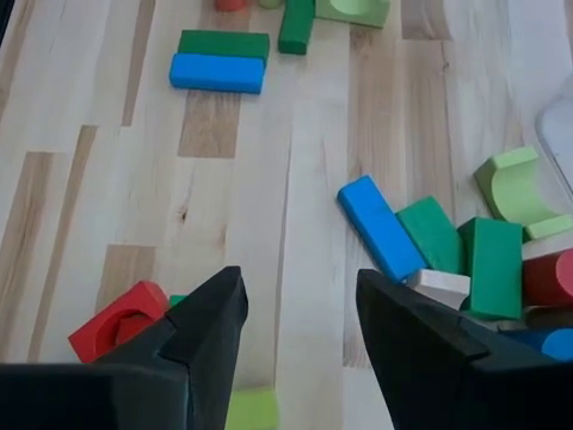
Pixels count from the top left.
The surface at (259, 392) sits 242 mm from the camera.
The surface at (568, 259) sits 214 mm from the camera.
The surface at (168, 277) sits 276 mm from the camera.
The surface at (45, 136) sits 314 mm from the camera.
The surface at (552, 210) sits 269 mm from the camera.
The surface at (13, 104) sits 324 mm from the camera.
